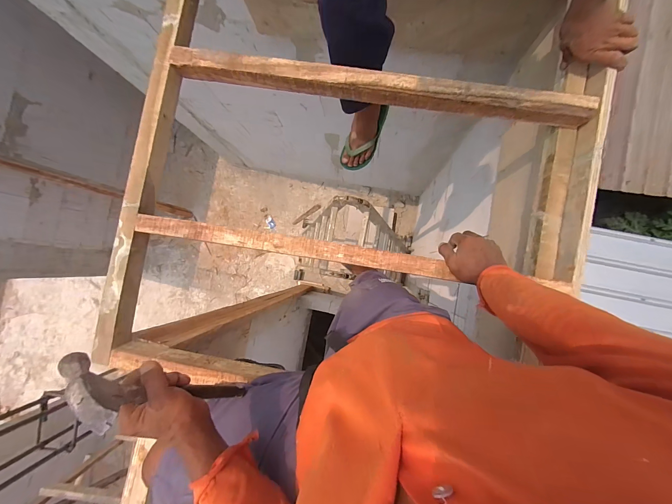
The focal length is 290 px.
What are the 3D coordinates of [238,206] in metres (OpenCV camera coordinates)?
(-0.901, -0.425, 2.715)

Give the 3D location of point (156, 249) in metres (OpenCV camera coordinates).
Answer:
(-1.556, -0.018, 2.537)

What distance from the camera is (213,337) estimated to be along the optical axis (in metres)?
0.870

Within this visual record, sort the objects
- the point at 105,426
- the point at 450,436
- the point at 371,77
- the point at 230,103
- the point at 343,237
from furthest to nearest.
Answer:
the point at 343,237
the point at 230,103
the point at 371,77
the point at 105,426
the point at 450,436

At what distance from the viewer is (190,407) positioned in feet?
1.177

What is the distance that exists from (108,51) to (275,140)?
3.737 feet

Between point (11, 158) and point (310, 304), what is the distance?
1.906 metres

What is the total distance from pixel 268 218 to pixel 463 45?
2016 millimetres

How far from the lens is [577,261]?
21.09 inches

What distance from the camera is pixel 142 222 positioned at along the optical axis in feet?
1.948

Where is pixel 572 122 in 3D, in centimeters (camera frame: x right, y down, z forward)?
(45.3, -24.8, 56.3)

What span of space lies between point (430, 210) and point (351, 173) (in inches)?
27.64

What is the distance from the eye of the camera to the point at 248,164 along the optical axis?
257.7 cm

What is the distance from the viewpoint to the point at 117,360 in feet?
1.933

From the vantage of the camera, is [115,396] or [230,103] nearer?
[115,396]

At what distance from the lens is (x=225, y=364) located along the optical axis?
603mm

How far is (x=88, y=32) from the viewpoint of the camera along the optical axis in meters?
1.209

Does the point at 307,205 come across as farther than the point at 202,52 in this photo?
Yes

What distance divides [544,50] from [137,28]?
1.415 meters

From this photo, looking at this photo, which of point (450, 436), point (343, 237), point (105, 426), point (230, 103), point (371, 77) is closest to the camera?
point (450, 436)

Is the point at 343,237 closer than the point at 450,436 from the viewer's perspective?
No

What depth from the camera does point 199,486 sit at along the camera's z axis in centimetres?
33.6

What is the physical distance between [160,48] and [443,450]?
2.721 ft
